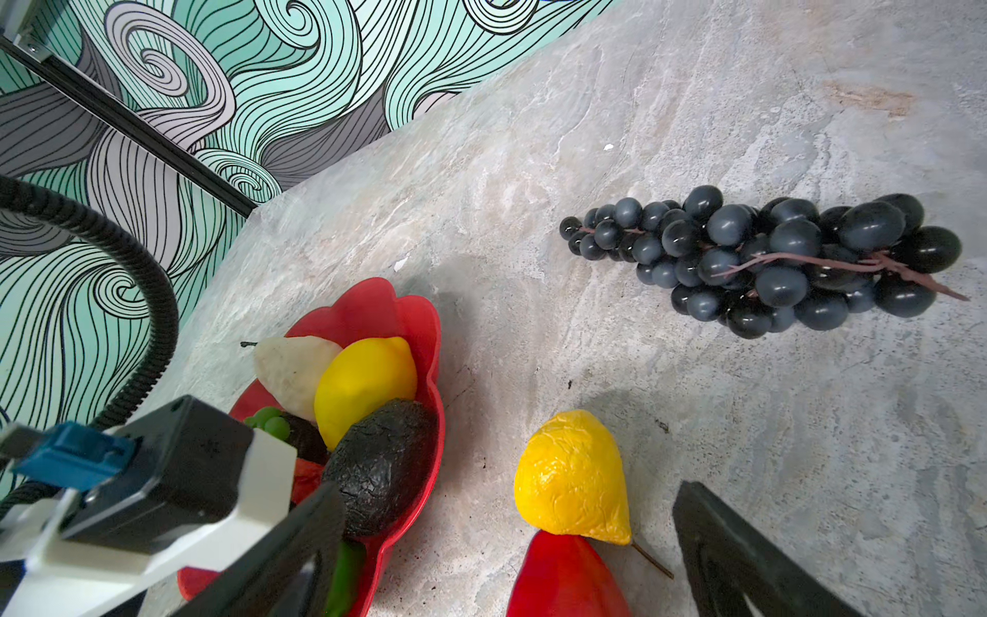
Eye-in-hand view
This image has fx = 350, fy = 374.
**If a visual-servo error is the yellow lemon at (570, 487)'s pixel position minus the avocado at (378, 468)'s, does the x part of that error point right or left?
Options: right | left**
right

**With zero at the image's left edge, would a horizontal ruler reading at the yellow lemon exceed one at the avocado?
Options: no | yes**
yes

